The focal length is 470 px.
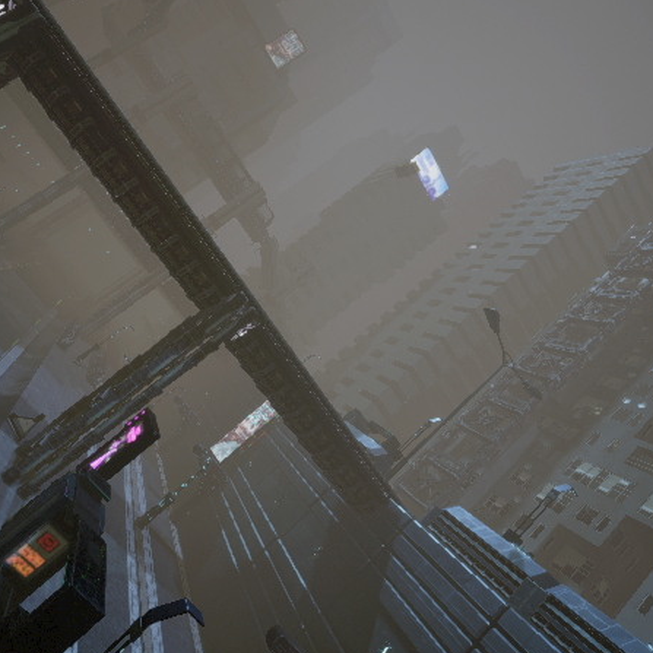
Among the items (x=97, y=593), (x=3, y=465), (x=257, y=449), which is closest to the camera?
(x=97, y=593)

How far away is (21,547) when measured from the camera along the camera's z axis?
13342mm

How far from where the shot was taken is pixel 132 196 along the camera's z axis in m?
18.1

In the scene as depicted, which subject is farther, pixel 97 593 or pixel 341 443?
pixel 341 443

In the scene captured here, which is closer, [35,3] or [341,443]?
[35,3]

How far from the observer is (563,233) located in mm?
68578

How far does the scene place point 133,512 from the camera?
28.6 m

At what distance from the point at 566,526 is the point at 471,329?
32434 mm

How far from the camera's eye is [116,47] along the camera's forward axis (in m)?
50.5

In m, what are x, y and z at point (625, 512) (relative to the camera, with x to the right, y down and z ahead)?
(19.92, 12.29, 33.60)

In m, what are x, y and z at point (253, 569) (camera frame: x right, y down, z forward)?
(-4.17, 13.36, 26.65)

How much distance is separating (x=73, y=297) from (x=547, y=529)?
70481 millimetres

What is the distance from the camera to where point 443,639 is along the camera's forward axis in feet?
61.0

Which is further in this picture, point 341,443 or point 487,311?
point 487,311

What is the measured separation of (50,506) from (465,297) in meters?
61.9

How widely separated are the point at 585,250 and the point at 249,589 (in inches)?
2680

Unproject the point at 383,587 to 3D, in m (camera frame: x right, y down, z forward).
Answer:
(2.40, 11.42, 21.57)

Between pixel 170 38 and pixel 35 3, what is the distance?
6910 cm

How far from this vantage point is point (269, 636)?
18.1m

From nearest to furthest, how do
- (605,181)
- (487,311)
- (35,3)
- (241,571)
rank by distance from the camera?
(35,3) < (241,571) < (487,311) < (605,181)

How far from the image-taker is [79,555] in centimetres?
1115

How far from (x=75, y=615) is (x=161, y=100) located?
61882mm

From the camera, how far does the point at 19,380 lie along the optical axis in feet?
91.8
